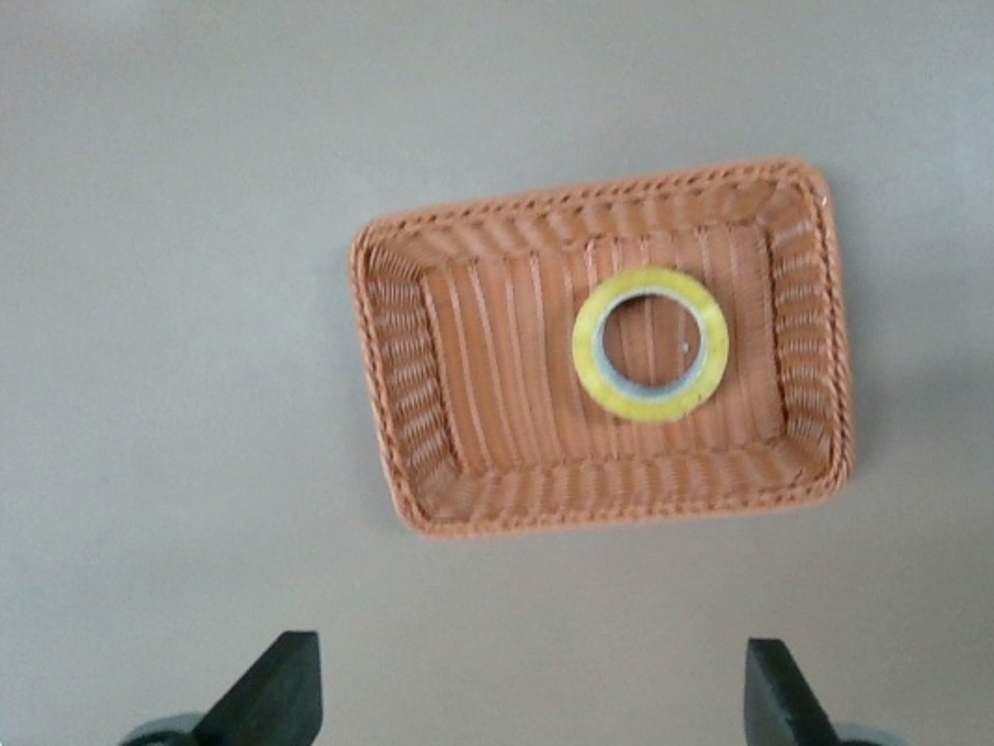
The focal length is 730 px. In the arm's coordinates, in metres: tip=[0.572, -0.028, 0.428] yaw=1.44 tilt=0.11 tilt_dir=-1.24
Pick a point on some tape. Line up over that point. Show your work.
Tape: pixel (635, 401)
Spot straight below the gripper: (619, 418)
Gap right in the picture ≈ 0.012 m
Gap up in the picture ≈ 0.012 m
Picture right, in the arm's axes = (cos(yaw), sin(yaw)) = (cos(1.44), sin(1.44)) = (0.130, 0.991)
Picture up, in the arm's axes = (-sin(yaw), cos(yaw)) = (-0.991, 0.130)
Move = gap right * picture right + gap up * picture up = 0.012 * (0.130, 0.991) + 0.012 * (-0.991, 0.130) = (-0.010, 0.013) m
Goal = tip + move = (0.572, -0.028) + (-0.010, 0.013) = (0.562, -0.015) m
Distance to move = sqrt((-0.010)^2 + 0.013^2) = 0.016 m
Lined up to begin with (within 0.02 m)? 0.016 < 0.02, so yes
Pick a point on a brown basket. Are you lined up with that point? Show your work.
Brown basket: pixel (472, 290)
Spot straight below the gripper: (619, 418)
Gap right in the picture ≈ -0.118 m
Gap up in the picture ≈ 0.097 m
Picture right, in the arm's axes = (cos(yaw), sin(yaw)) = (cos(1.44), sin(1.44)) = (0.130, 0.991)
Picture up, in the arm's axes = (-sin(yaw), cos(yaw)) = (-0.991, 0.130)
Move = gap right * picture right + gap up * picture up = -0.118 * (0.130, 0.991) + 0.097 * (-0.991, 0.130) = (-0.111, -0.104) m
Goal = tip + move = (0.572, -0.028) + (-0.111, -0.104) = (0.461, -0.132) m
Distance to move = sqrt((-0.111)^2 + (-0.104)^2) = 0.152 m
Lined up (within 0.02 m)? 0.152 >= 0.02, so no
